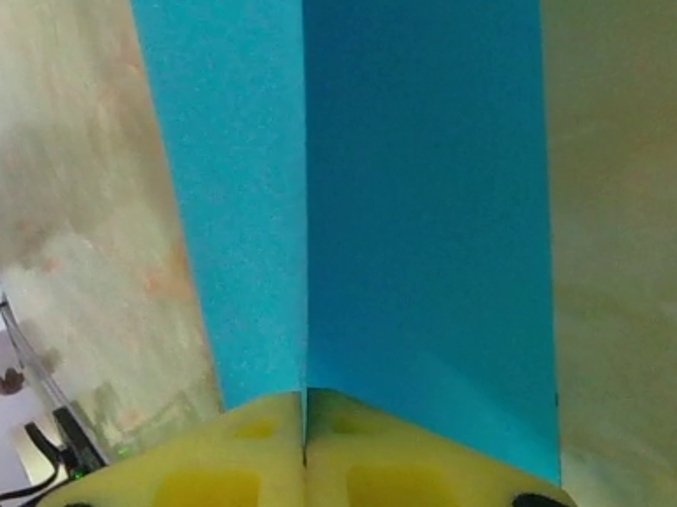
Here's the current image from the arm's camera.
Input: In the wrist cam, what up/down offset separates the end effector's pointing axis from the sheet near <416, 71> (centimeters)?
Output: Up 4.7 cm.
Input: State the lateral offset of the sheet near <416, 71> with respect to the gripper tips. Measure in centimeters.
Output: Right 1.4 cm.
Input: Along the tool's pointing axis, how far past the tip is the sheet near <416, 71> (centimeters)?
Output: 1.1 cm.
